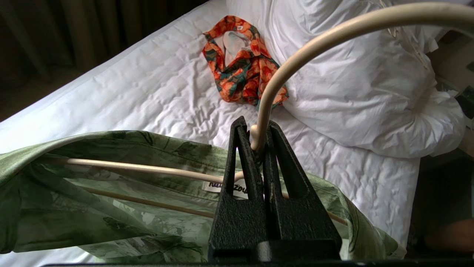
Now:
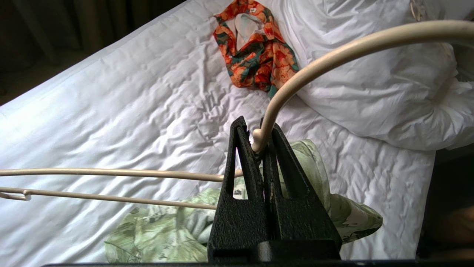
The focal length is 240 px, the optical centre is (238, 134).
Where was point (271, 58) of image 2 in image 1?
[257, 73]
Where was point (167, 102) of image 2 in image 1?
[157, 118]
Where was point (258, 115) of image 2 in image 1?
hidden
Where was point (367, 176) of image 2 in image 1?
[354, 184]
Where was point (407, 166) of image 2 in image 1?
[392, 174]
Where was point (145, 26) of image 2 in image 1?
[136, 45]
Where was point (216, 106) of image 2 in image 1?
[206, 121]
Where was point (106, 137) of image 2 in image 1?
hidden
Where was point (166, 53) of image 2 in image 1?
[157, 71]
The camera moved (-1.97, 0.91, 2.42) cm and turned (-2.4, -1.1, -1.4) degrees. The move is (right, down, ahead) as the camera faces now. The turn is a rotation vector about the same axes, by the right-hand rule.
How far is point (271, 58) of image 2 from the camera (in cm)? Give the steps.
Same point in image 1: (257, 73)
Lens distortion: small
With the camera's turn undone = (257, 73) rotated by (2.4, 1.1, 1.4) degrees = (264, 63)
Disparity in x = 264 - 271 = -7 px, too small to triangulate
Estimated depth ≈ 78.7 cm
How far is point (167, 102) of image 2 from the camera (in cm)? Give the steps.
Same point in image 1: (157, 118)
Lens distortion: small
With the camera's turn undone = (157, 118) rotated by (2.4, 1.1, 1.4) degrees = (162, 106)
Disparity in x = 162 - 167 = -5 px, too small to triangulate
Estimated depth ≈ 72.4 cm
